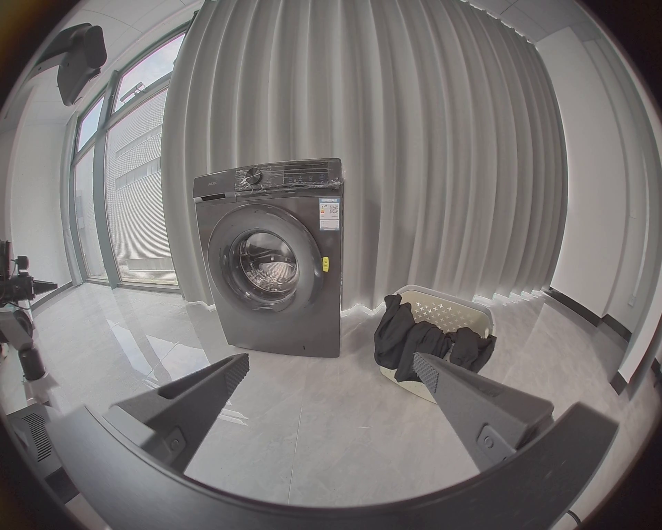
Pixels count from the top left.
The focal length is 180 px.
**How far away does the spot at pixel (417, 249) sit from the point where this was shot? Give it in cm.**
104.3 cm

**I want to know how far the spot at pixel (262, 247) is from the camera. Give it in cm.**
73.5 cm

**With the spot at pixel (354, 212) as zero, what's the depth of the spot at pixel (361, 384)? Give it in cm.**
-34.6 cm

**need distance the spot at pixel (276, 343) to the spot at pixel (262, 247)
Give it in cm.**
44.9 cm

